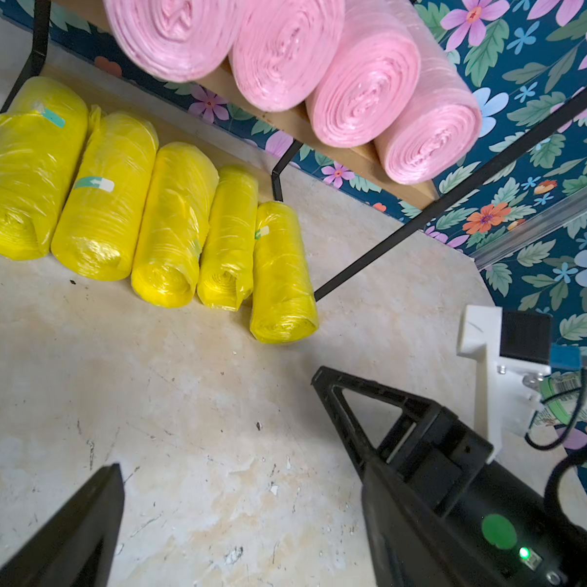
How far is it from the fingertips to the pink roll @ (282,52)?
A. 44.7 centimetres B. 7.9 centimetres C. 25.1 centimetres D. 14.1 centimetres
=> D
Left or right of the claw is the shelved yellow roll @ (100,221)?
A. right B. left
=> B
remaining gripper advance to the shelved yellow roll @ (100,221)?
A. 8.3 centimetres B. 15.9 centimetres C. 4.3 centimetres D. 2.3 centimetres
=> B
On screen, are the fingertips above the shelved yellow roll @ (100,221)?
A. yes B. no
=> B
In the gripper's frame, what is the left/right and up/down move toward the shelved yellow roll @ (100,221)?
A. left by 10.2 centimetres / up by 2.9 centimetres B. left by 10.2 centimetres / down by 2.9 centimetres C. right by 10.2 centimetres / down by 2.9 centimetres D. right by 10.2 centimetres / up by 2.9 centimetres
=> A
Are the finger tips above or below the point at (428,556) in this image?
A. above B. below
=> A
